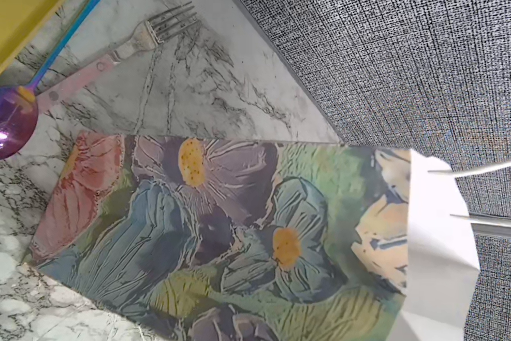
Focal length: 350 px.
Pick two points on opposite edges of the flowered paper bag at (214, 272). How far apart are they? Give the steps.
Physical size ≈ 31.9 cm
Endpoints: (31, 253), (470, 299)
Size in the image = √((470 - 31)² + (299 - 253)²) = 441 px
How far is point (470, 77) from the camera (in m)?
0.48
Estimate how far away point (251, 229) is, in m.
0.15
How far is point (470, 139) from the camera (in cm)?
60.3
